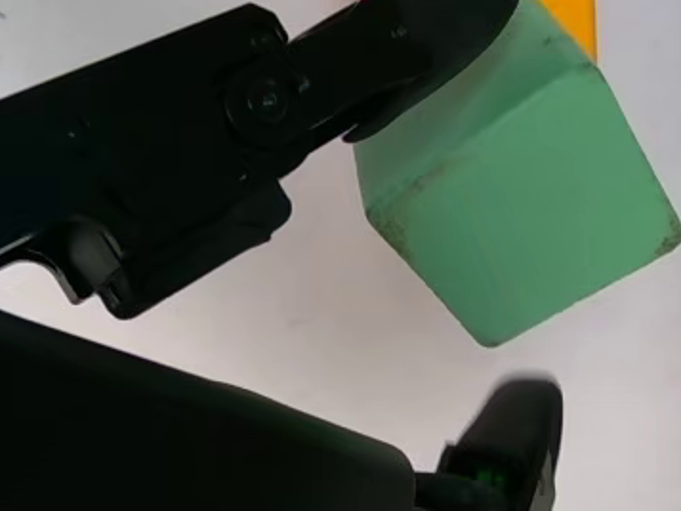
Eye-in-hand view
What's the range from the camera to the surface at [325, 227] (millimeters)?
approx. 314 millimeters
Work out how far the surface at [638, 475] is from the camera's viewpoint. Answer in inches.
approx. 17.1 inches
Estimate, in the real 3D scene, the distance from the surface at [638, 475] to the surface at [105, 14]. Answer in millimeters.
approx. 375 millimeters
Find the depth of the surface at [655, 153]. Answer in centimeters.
approx. 30.0 centimeters
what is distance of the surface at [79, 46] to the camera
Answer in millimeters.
approx. 262 millimeters
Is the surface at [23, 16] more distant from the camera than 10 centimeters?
yes
